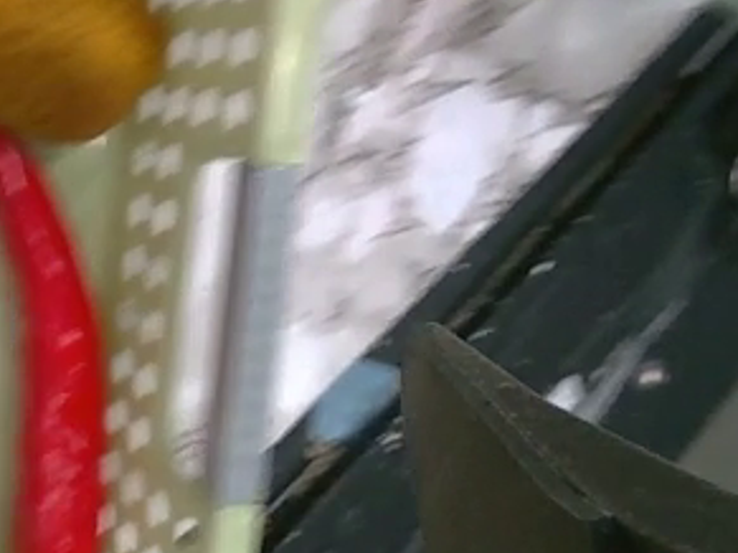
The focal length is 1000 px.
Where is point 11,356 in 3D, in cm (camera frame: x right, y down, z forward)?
(-10.1, 2.3, 27.1)

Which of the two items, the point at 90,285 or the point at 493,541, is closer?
the point at 493,541

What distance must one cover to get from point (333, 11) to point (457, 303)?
11.8 centimetres

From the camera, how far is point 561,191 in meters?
0.394

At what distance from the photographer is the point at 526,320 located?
39.2cm

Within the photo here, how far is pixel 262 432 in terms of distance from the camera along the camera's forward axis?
9.13 inches

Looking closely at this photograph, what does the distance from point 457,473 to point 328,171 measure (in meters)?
0.221

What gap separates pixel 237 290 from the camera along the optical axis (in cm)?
22.8

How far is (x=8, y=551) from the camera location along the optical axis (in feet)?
0.913

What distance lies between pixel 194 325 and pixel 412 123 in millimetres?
129

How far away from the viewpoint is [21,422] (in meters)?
0.270

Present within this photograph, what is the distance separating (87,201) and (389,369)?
0.134 meters

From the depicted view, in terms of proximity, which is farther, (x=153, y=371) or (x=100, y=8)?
(x=153, y=371)

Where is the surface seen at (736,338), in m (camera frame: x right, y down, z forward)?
(0.157, 0.026, 0.458)

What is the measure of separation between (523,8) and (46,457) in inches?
8.93

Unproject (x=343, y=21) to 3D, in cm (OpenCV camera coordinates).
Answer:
(-0.9, -8.3, 32.1)

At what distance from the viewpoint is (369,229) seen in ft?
1.122

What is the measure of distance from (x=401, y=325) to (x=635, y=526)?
0.281m

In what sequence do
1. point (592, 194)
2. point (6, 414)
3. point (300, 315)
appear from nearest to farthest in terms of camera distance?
point (6, 414)
point (300, 315)
point (592, 194)

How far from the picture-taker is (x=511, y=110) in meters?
0.368

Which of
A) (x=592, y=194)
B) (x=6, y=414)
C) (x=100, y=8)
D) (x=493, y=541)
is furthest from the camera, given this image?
(x=592, y=194)

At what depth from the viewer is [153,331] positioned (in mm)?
260

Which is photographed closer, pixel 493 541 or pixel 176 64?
pixel 493 541
